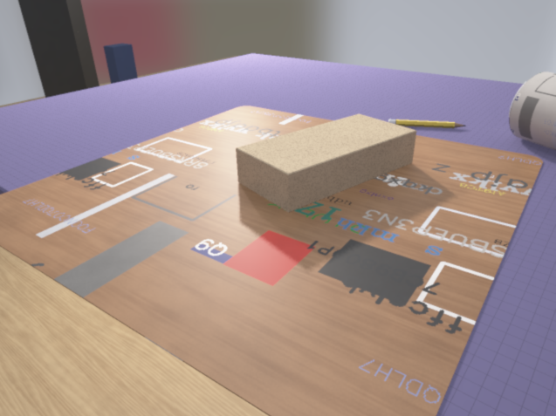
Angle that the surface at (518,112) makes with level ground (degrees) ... 89 deg
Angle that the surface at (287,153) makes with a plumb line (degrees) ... 90 deg
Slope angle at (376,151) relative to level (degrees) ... 90 deg
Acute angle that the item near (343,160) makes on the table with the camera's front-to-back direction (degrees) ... 53 deg
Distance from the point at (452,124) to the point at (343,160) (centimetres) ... 23.3 cm
